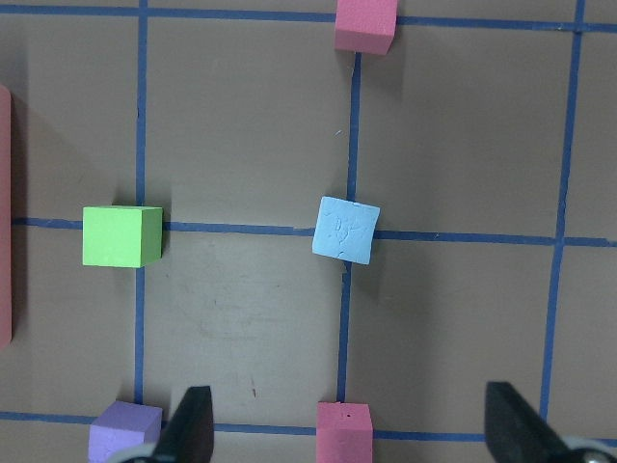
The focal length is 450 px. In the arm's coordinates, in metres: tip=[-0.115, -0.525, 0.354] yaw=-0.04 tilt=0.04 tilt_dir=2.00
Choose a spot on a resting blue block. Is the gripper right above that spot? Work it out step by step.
Resting blue block: at (345, 222)
Spot straight below the gripper: (327, 260)
Gap right in the image ≈ 0.018 m
Gap up in the image ≈ 0.047 m
Image right, in the arm's axes = (cos(yaw), sin(yaw)) = (cos(-0.04), sin(-0.04)) = (0.999, -0.040)
Image up, in the arm's axes = (-sin(yaw), cos(yaw)) = (0.040, 0.999)
Move = gap right * image right + gap up * image up = 0.018 * (0.999, -0.040) + 0.047 * (0.040, 0.999) = (0.020, 0.046) m
New position = tip + move = (-0.115, -0.525) + (0.020, 0.046) = (-0.095, -0.479) m
Length of the move = sqrt(0.020^2 + 0.046^2) = 0.050 m
Lined up (within 0.02 m)? 0.050 >= 0.02, so no
